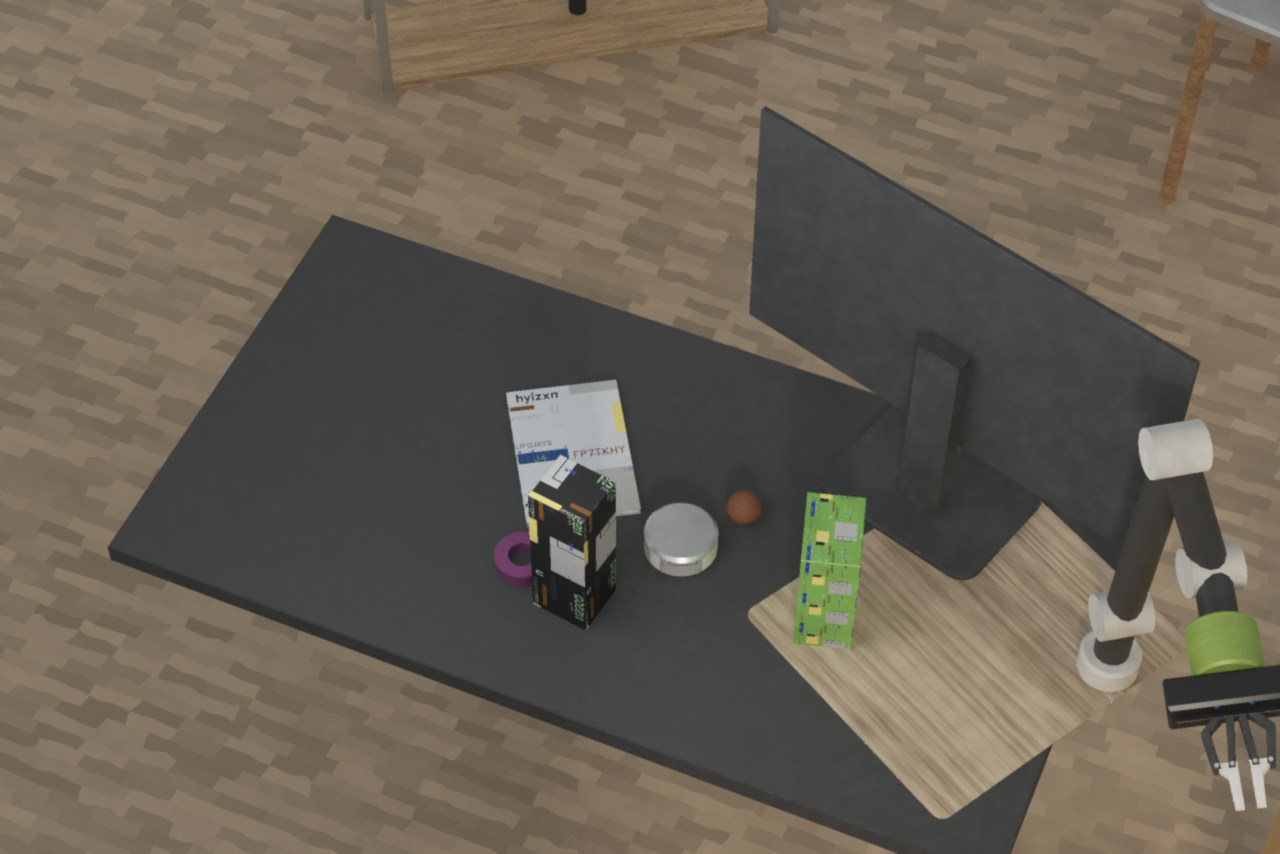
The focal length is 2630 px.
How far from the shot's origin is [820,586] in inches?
112.34

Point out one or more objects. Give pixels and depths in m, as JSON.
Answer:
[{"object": "ball", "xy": [744, 507], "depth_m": 3.020}, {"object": "can", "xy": [681, 539], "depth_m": 2.994}]

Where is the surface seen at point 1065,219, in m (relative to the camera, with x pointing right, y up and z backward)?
(0.721, 0.352, -4.450)

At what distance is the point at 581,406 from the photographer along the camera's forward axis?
10.315 ft

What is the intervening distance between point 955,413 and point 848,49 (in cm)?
191.5

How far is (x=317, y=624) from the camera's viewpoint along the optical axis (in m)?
2.964

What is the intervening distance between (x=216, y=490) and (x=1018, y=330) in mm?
964

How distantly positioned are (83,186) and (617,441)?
171.0cm

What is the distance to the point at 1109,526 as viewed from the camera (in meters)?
2.876

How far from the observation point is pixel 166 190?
448.1cm

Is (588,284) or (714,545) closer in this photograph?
(714,545)

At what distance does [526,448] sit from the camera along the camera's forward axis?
122.24 inches

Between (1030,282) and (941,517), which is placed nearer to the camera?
(1030,282)

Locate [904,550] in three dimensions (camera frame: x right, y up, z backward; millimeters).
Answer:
(305, -142, -3028)

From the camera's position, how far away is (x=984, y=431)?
9.582ft

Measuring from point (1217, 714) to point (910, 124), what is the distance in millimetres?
2151

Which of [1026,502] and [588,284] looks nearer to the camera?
[1026,502]

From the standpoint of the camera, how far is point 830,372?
4.243m
